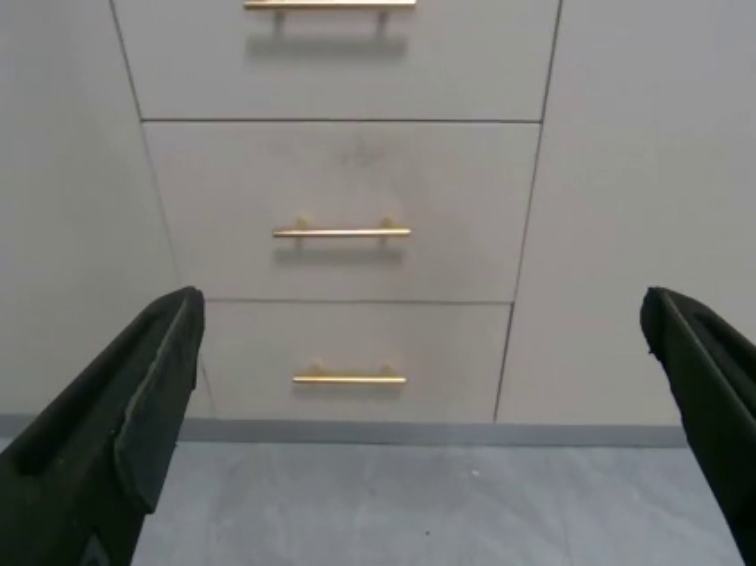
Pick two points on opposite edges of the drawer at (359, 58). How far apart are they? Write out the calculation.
Physical size ≈ 38.1 cm
Edge pixels: (127, 58), (549, 58)
Size in pixels = 549 - 127 = 422 px
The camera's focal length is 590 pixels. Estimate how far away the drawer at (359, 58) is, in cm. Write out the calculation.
Depth = focal length × physical size / size in pixels = 590 × 38.1 / 422 = 53.3 cm
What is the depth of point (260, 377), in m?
0.772
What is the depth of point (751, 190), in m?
0.581
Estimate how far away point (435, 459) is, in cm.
88.4
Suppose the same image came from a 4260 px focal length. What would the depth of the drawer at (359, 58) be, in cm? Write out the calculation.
Depth = focal length × physical size / size in pixels = 4260 × 38.1 / 422 = 384.6 cm
